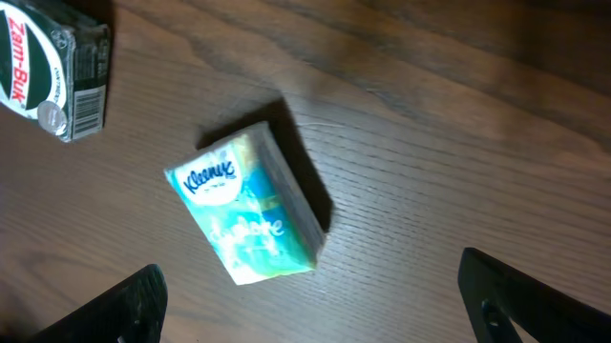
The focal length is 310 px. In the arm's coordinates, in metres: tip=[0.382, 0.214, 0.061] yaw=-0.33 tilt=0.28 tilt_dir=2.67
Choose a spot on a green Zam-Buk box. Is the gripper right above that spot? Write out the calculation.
Green Zam-Buk box: pixel (53, 41)
Where the gripper would land: (340, 188)
Gap right in the image ≈ -0.128 m
Gap up in the image ≈ 0.069 m
Image right, in the arm's axes = (cos(yaw), sin(yaw)) = (cos(-0.33), sin(-0.33)) = (0.946, -0.324)
Image up, in the arm's axes = (-sin(yaw), cos(yaw)) = (0.324, 0.946)
Move = gap right · image right + gap up · image up = -0.128 · (0.946, -0.324) + 0.069 · (0.324, 0.946) = (-0.099, 0.107) m
Goal = tip + move = (0.382, 0.214) + (-0.099, 0.107) = (0.283, 0.321) m
Distance to move = √((-0.099)² + 0.107²) = 0.146 m
Lined up (within 0.02 m)? 0.146 ≥ 0.02, so no
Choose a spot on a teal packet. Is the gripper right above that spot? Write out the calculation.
Teal packet: pixel (234, 184)
Where the gripper would land: (340, 188)
Gap right in the image ≈ -0.042 m
Gap up in the image ≈ 0.011 m
Image right, in the arm's axes = (cos(yaw), sin(yaw)) = (cos(-0.33), sin(-0.33)) = (0.946, -0.324)
Image up, in the arm's axes = (-sin(yaw), cos(yaw)) = (0.324, 0.946)
Move = gap right · image right + gap up · image up = -0.042 · (0.946, -0.324) + 0.011 · (0.324, 0.946) = (-0.036, 0.024) m
Goal = tip + move = (0.382, 0.214) + (-0.036, 0.024) = (0.346, 0.238) m
Distance to move = √((-0.036)² + 0.024²) = 0.043 m
Lined up (within 0.02 m)? 0.043 ≥ 0.02, so no
